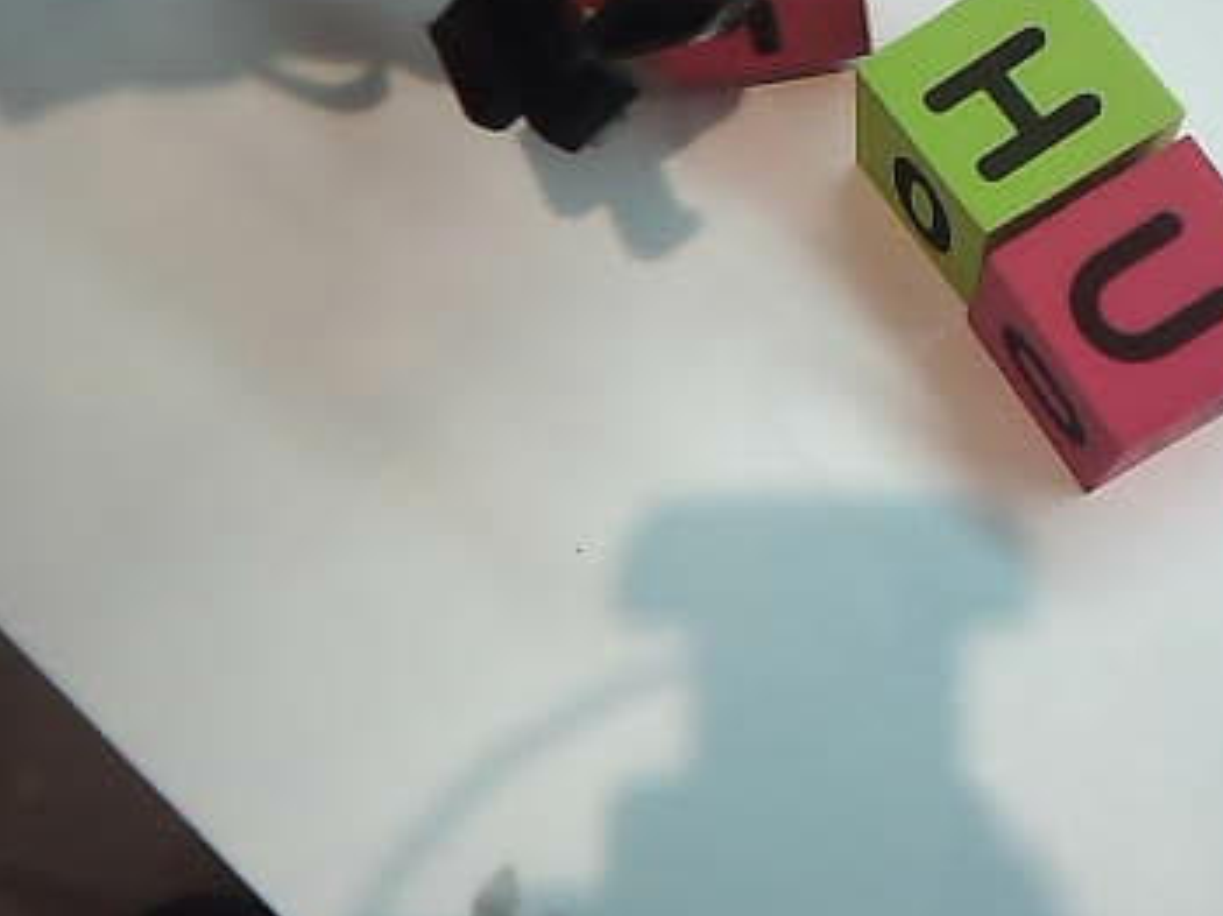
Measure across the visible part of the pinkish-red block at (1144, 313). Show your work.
Physical size ≈ 5.2 cm
Edge pixels: (1070, 205), (1214, 415)
Size in pixels = √((1214 − 1070)² + (415 − 205)²) = 255 px
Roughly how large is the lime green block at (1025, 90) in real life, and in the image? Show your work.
Physical size ≈ 6.4 cm
Edge pixels: (890, 201), (1110, 22)
Size in pixels = √((1110 − 890)² + (201 − 22)²) = 284 px
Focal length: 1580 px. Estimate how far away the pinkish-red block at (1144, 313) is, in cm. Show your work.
Distance = focal length × physical size ÷ size in pixels = 1580 × 5.2 ÷ 255 = 32.2 cm
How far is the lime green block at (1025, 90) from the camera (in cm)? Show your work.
Distance = focal length × physical size ÷ size in pixels = 1580 × 6.4 ÷ 284 = 35.6 cm
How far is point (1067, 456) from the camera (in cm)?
36.3
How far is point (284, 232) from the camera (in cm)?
41.0
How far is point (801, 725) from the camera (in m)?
0.358
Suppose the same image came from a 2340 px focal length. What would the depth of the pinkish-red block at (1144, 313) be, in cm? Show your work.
Distance = focal length × physical size ÷ size in pixels = 2340 × 5.2 ÷ 255 = 47.7 cm
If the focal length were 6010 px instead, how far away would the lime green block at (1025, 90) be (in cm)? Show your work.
Distance = focal length × physical size ÷ size in pixels = 6010 × 6.4 ÷ 284 = 135.4 cm
